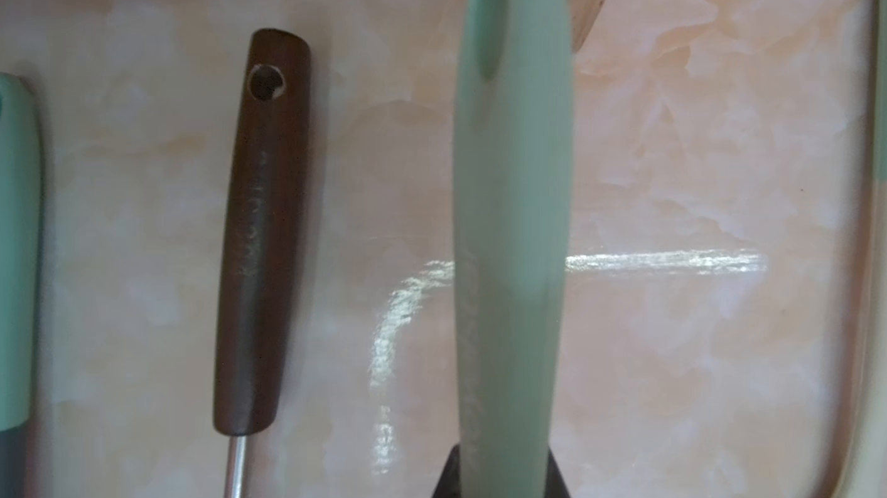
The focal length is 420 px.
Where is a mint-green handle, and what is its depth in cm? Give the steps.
Location: (3, 125)
Opposite edges: (2, 74), (2, 429)
Apparent size = 429 - 74 = 355 px
True size: about 10.8 cm
Distance from the camera = focal length * true size / apparent size = 420 * 10.8 / 355 = 12.8 cm
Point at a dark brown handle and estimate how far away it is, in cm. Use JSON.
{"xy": [258, 274], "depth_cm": 12.8}
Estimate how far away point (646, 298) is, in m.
0.146
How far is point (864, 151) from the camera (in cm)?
14.6
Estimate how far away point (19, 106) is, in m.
0.140
